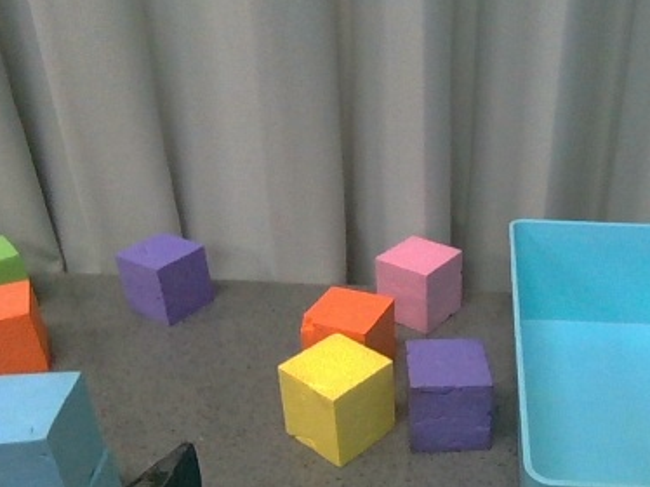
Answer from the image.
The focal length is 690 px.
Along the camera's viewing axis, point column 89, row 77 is 671 millimetres out.
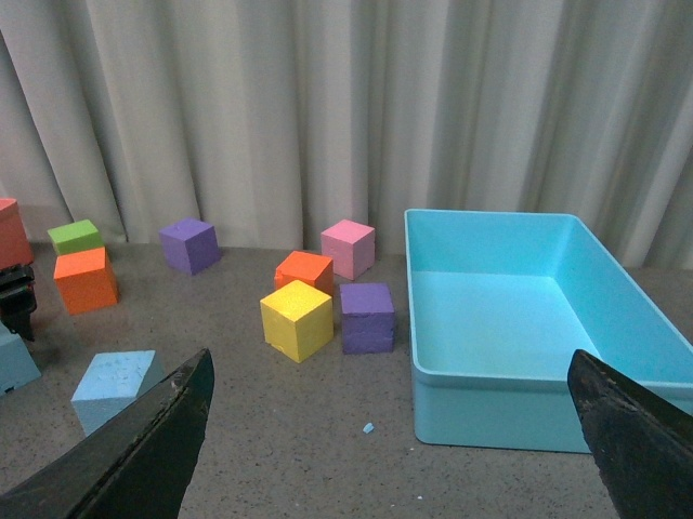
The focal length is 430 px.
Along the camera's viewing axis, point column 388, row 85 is 635 millimetres out.
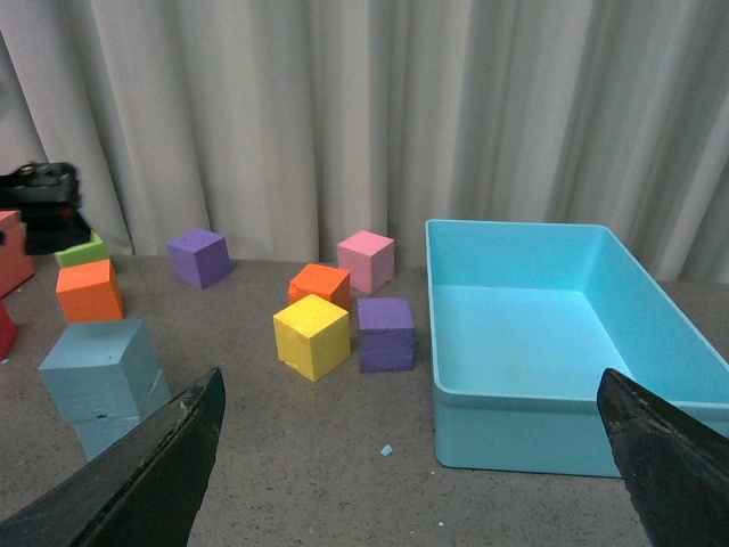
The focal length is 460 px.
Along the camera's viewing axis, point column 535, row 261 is 636 millimetres out.
